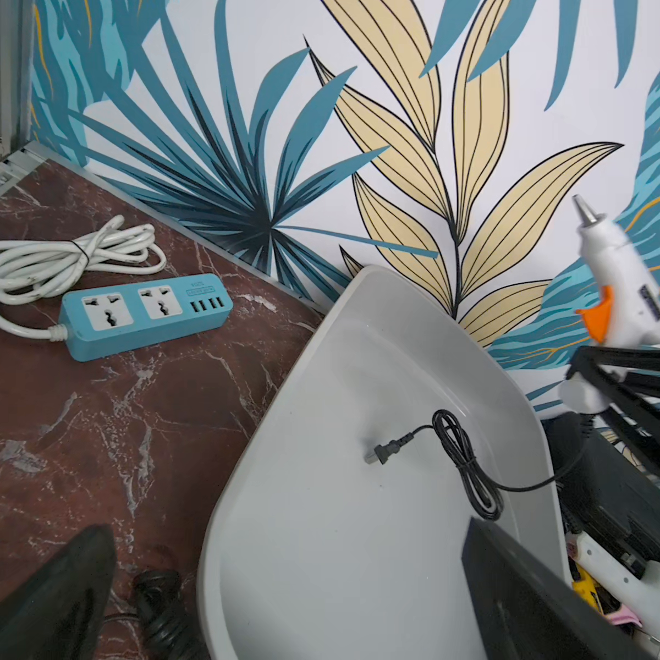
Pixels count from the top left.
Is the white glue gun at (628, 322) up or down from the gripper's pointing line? down
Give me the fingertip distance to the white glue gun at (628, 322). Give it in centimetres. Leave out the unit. 31.0
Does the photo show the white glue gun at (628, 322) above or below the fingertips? above
